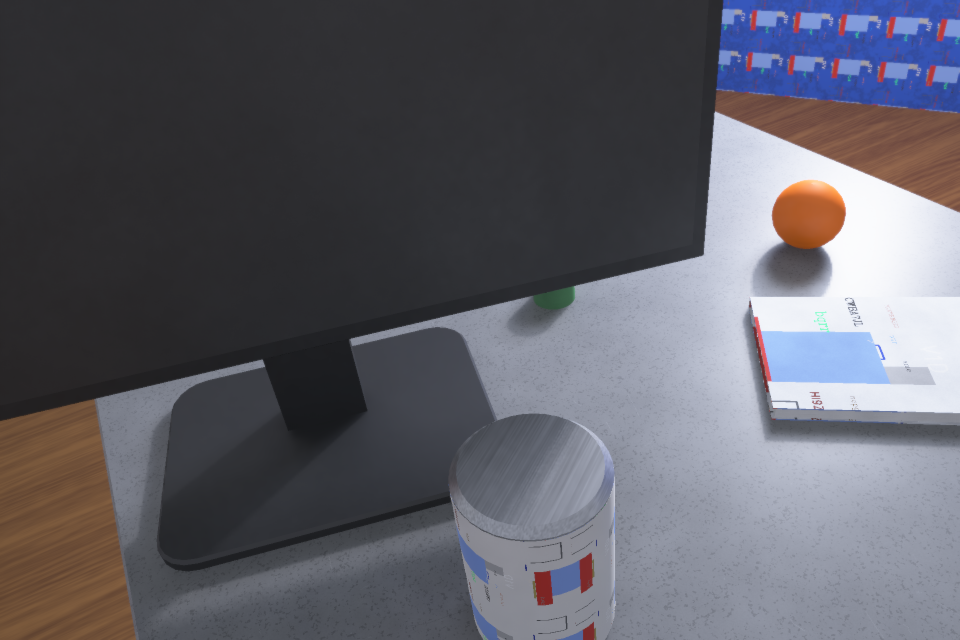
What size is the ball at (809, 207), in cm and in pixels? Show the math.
Physical size ≈ 5.5 cm
Edge pixels: (809, 180), (809, 248)
Apparent size = 248 - 180 = 68 px
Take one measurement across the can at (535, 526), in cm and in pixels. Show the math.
Physical size ≈ 6.9 cm
Edge pixels: (456, 526), (614, 526)
Apparent size = 614 - 456 = 158 px
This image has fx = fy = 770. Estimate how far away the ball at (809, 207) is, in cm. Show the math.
Depth = focal length * physical size / apparent size = 770 * 5.5 / 68 = 62.3 cm
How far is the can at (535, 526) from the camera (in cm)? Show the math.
Depth = focal length * physical size / apparent size = 770 * 6.9 / 158 = 33.6 cm
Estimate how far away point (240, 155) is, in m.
0.398
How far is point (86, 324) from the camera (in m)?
0.431
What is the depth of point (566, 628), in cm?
35.5
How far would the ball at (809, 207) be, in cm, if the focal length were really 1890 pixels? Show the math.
Depth = focal length * physical size / apparent size = 1890 * 5.5 / 68 = 152.9 cm
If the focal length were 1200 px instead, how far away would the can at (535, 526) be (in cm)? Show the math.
Depth = focal length * physical size / apparent size = 1200 * 6.9 / 158 = 52.4 cm
